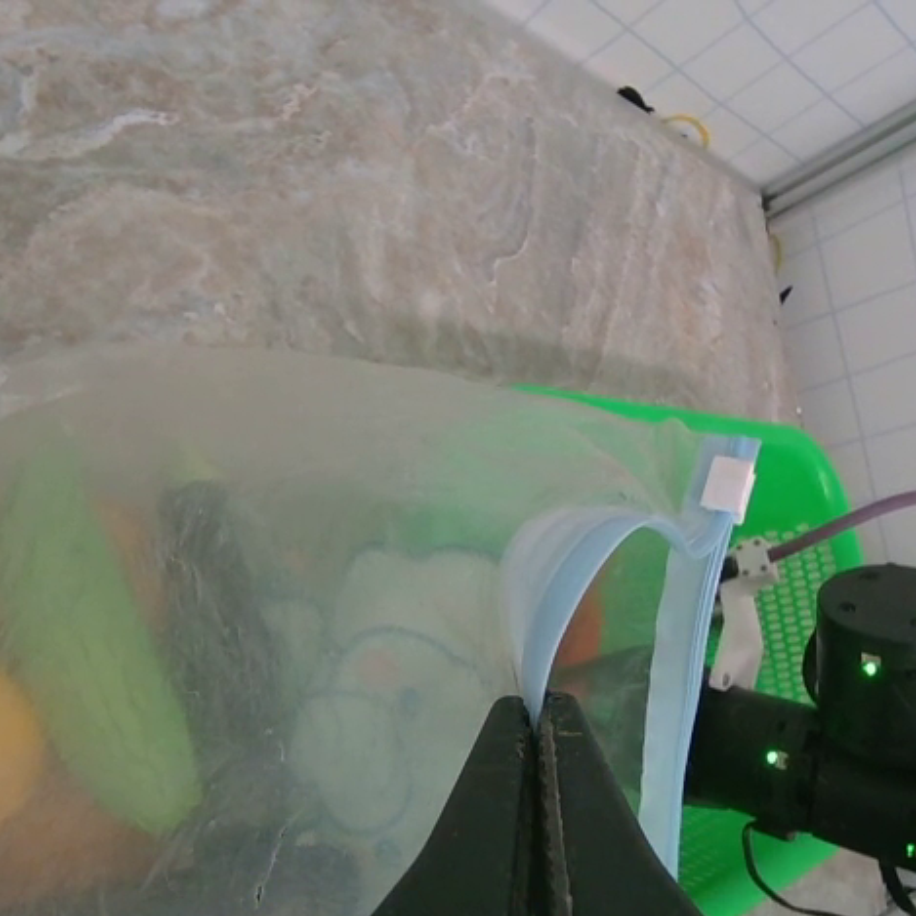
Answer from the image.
Please tell me the depth of the green cucumber seen at (79, 625) as seen from the camera.
I'd estimate 11.1 inches.
Okay, and how long is the green cucumber seen at (79, 625)?
Estimated 5.5 inches.
Determine the distance from the zip-top bag seen at (293, 510) to the green cucumber seen at (79, 625).
Roughly 3.5 inches.
Could you estimate how far the zip-top bag seen at (293, 510) is from the camera?
12.5 inches from the camera.
